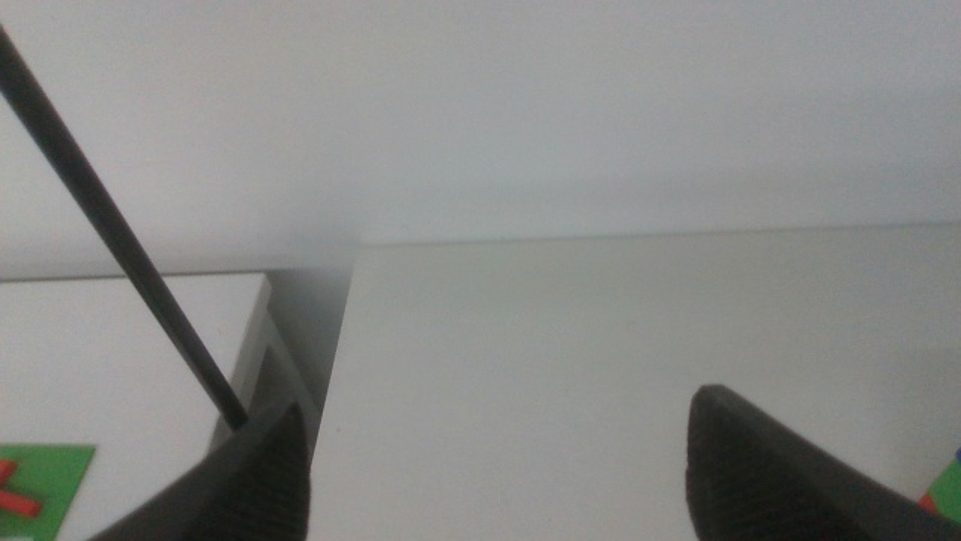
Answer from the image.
**Question:** Am I, at my fingertips, closer than 0.7 m to the dark rod?
**Answer:** Yes

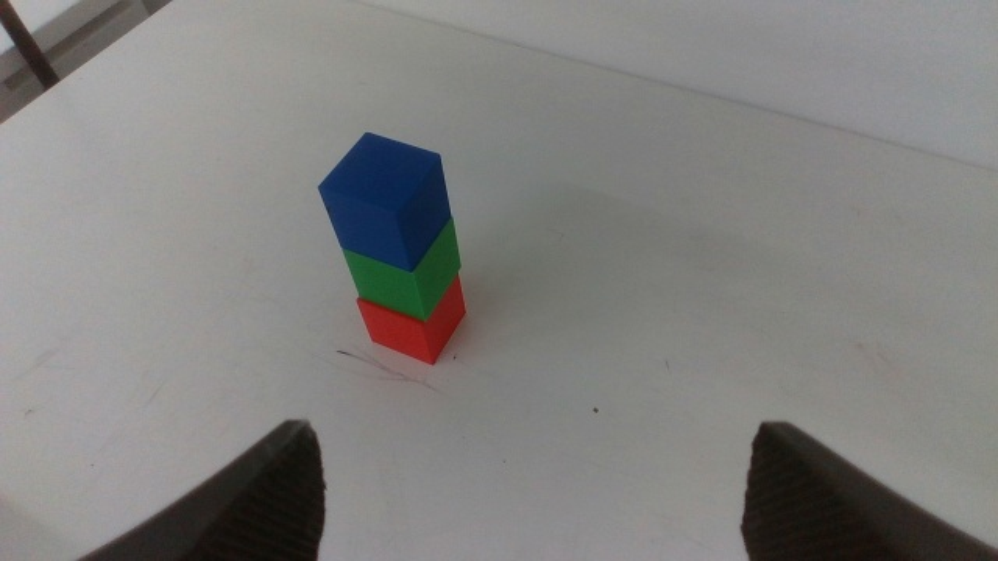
**Question:** Am I, at my fingertips, closer than 0.4 m to the blue cube seen at column 382, row 189?
**Answer:** Yes

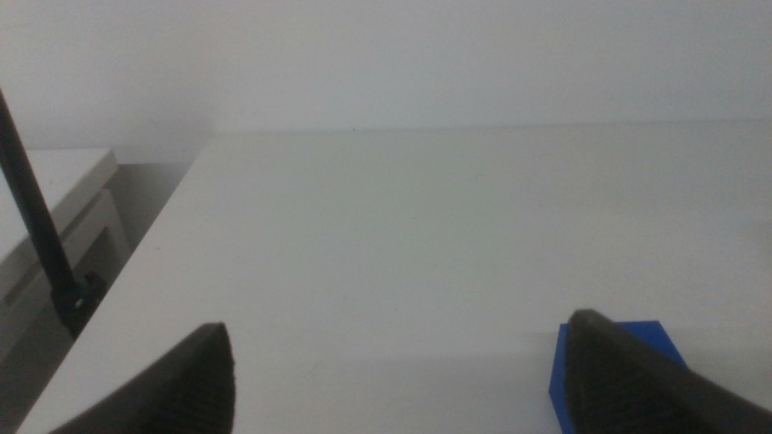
**Question:** Am I, at my fingertips, closer than 0.8 m to the dark rod?
**Answer:** Yes

